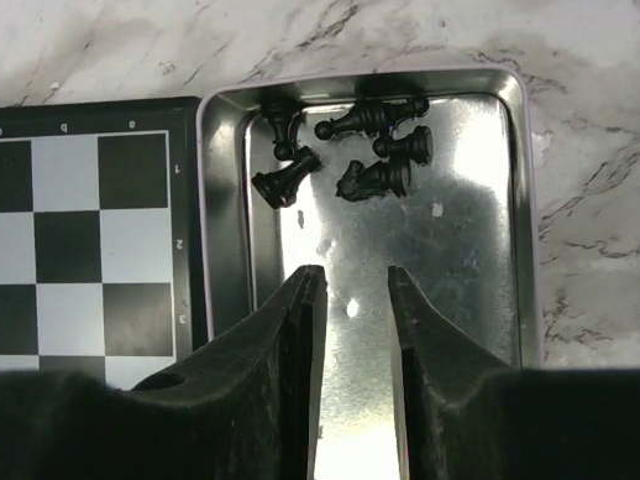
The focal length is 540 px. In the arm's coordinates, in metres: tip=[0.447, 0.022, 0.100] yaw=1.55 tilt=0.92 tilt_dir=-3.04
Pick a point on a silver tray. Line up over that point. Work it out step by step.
Silver tray: at (452, 231)
Going straight down, the gripper lands at: (393, 263)
Error right in the image ≈ 0.026 m
Error up in the image ≈ 0.014 m
Image right, in the arm's axes = (cos(yaw), sin(yaw)) = (cos(1.55), sin(1.55)) = (0.021, 1.000)
Image up, in the arm's axes = (-sin(yaw), cos(yaw)) = (-1.000, 0.021)
Move = error right × image right + error up × image up = 0.026 × (0.021, 1.000) + 0.014 × (-1.000, 0.021) = (-0.013, 0.026) m
New position = tip + move = (0.447, 0.022) + (-0.013, 0.026) = (0.434, 0.048) m
Distance to move = √((-0.013)² + 0.026²) = 0.029 m
Lined up before the move (within 0.02 m)? 0.029 ≥ 0.02, so no
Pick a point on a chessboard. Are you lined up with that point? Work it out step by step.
Chessboard: at (19, 207)
Going straight down, the gripper lands at: (393, 263)
Error right in the image ≈ -0.163 m
Error up in the image ≈ 0.026 m
Image right, in the arm's axes = (cos(yaw), sin(yaw)) = (cos(1.55), sin(1.55)) = (0.021, 1.000)
Image up, in the arm's axes = (-sin(yaw), cos(yaw)) = (-1.000, 0.021)
Move = error right × image right + error up × image up = -0.163 × (0.021, 1.000) + 0.026 × (-1.000, 0.021) = (-0.029, -0.162) m
New position = tip + move = (0.447, 0.022) + (-0.029, -0.162) = (0.418, -0.140) m
Distance to move = √((-0.029)² + (-0.162)²) = 0.165 m
Lined up (within 0.02 m)? 0.165 ≥ 0.02, so no
